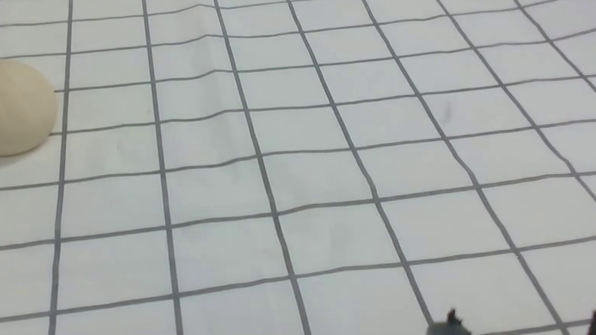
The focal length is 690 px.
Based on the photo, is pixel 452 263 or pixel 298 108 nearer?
pixel 452 263

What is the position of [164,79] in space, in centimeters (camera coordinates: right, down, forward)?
(-7.6, -5.0, 39.6)

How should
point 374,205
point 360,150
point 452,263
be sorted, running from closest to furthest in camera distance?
point 452,263, point 374,205, point 360,150

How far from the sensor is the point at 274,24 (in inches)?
17.53

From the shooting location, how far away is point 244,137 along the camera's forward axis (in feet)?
1.17

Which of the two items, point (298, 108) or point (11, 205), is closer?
point (11, 205)

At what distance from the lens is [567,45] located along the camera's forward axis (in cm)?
42.6

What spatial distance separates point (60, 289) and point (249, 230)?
0.08m

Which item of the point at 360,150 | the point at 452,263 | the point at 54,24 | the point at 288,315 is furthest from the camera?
the point at 54,24

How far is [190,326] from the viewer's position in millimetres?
263

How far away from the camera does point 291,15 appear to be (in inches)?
17.82

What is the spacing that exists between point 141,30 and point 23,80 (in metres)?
0.12

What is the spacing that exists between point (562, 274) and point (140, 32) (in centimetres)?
28.3

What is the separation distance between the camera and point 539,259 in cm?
29.5

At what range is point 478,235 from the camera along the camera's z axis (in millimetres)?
304

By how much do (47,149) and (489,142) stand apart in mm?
221

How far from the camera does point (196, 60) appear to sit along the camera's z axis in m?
0.41

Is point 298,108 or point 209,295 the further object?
point 298,108

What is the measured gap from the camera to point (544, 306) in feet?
0.90

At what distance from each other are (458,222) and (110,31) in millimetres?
252

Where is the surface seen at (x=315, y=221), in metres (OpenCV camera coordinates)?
(0.008, 0.024, 0.309)

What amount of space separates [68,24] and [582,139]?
1.013 feet

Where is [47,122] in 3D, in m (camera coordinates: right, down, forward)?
(-0.124, -0.023, 0.341)
